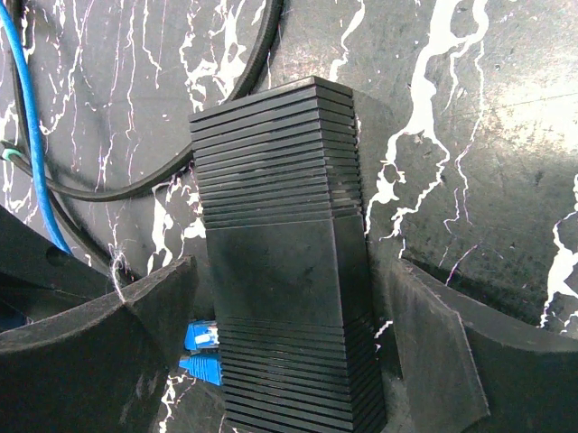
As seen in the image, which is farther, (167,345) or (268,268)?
(268,268)

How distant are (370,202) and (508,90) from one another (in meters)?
0.062

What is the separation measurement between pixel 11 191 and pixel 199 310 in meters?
0.238

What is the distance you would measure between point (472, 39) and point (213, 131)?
10.4cm

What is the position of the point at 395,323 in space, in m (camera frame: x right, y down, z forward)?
(0.037, 0.038, 0.135)

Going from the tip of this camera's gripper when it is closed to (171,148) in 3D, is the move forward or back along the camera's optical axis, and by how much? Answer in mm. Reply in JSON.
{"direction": "forward", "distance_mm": 73}

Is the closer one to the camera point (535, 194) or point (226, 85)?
point (535, 194)

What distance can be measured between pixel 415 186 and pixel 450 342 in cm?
7.3

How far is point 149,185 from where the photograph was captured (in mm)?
236

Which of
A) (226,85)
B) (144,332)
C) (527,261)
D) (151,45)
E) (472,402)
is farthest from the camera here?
(151,45)

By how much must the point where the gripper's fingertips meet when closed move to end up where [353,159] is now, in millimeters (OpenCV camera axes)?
(25, -42, 4)

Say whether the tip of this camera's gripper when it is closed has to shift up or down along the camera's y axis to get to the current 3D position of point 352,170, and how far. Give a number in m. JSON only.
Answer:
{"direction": "up", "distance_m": 0.037}

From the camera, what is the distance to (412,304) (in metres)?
0.114

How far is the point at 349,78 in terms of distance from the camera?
0.156 metres

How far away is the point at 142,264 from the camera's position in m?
0.248

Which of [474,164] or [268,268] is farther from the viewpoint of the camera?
[268,268]

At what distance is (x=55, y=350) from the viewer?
0.226 feet

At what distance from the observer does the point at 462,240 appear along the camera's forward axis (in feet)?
0.446

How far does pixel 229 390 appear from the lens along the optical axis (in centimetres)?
17.2

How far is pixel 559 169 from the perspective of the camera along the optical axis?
11.7cm

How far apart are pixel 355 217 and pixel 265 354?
0.067 meters

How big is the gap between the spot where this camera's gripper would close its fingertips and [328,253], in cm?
1.8

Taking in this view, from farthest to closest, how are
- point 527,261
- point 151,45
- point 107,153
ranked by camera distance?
point 107,153
point 151,45
point 527,261

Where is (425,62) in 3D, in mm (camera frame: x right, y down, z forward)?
(49, -55, 139)

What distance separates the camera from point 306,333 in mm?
148

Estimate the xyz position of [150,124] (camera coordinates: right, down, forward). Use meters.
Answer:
(-0.080, -0.053, 0.231)

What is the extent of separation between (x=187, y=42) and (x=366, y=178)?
124mm
